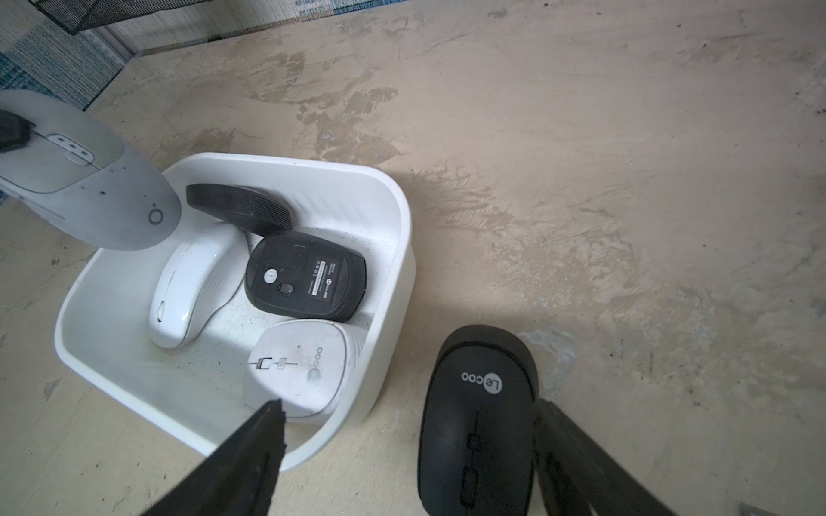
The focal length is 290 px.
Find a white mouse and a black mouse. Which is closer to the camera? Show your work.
White mouse: pixel (202, 274), depth ≈ 23.8 cm
Black mouse: pixel (483, 391), depth ≈ 15.0 cm
Compare the depths: 15.0 < 23.8
Closer to the camera: black mouse
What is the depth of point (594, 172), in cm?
22.3
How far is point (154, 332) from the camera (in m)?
0.236
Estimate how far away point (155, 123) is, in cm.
44.7
